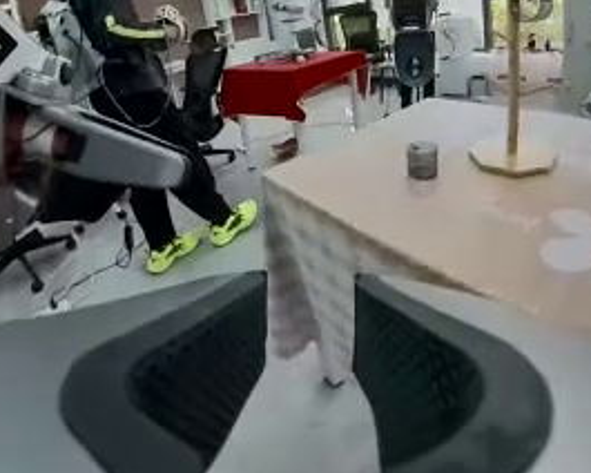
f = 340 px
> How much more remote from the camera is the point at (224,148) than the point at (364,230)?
2.40 m
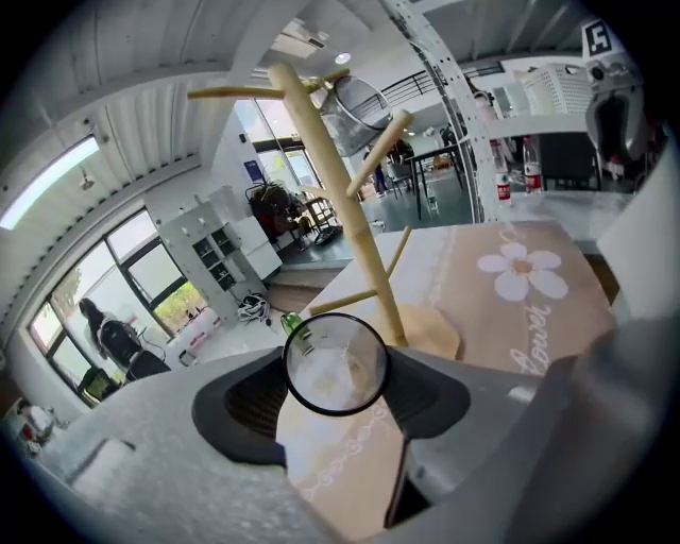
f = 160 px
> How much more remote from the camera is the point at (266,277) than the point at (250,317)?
0.76 m
